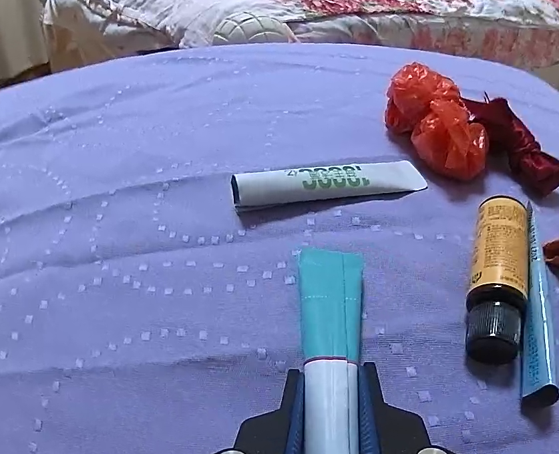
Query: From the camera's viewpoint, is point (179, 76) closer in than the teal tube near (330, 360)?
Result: Nope.
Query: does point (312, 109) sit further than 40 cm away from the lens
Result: Nope.
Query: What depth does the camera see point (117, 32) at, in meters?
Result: 0.659 m.
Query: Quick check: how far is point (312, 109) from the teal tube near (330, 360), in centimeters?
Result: 18.5 cm.
